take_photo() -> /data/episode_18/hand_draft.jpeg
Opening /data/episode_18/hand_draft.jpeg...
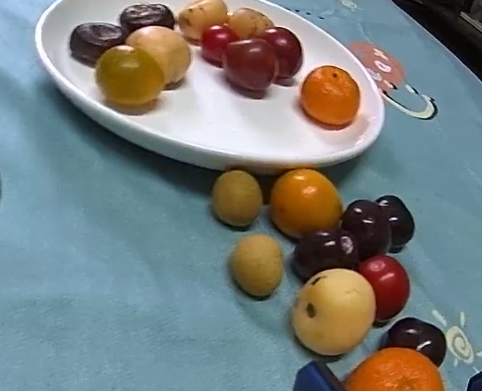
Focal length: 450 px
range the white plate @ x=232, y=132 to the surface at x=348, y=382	7in
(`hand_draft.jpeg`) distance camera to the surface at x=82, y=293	7in
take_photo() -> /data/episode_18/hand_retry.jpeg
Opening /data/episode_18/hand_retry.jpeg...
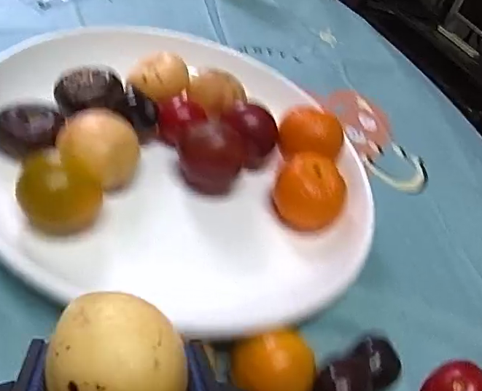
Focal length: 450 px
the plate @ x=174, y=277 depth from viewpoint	9in
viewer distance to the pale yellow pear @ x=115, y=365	3in
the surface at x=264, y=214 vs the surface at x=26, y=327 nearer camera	the surface at x=26, y=327
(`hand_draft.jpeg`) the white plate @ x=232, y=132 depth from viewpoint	11in
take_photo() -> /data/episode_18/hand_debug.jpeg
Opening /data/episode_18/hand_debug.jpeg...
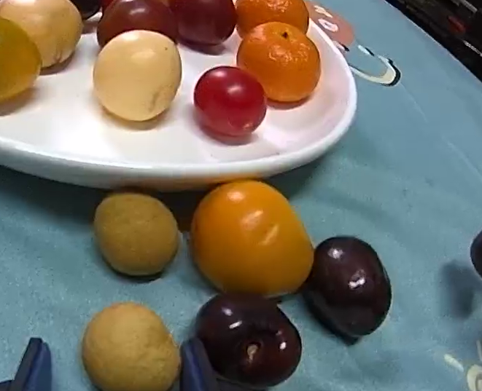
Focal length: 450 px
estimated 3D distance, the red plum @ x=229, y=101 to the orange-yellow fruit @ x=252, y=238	3in
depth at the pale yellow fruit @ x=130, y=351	4in
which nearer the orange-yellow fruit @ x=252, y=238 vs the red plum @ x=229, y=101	the orange-yellow fruit
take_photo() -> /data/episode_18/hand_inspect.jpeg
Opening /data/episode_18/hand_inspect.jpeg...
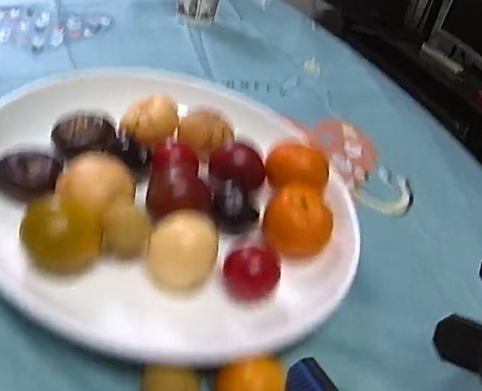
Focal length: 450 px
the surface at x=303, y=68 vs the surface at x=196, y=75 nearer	the surface at x=196, y=75
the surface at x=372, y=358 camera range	10in
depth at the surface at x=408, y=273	13in
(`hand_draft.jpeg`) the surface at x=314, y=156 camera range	10in
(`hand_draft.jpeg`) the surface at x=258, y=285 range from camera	8in
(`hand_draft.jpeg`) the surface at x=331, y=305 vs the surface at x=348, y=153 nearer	the surface at x=331, y=305
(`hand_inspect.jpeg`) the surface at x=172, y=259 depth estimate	9in
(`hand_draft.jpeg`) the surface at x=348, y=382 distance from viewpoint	7in
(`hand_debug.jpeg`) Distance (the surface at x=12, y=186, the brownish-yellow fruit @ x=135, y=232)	2in
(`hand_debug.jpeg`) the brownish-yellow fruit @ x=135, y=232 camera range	5in
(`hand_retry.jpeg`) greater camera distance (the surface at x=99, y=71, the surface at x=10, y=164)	the surface at x=99, y=71
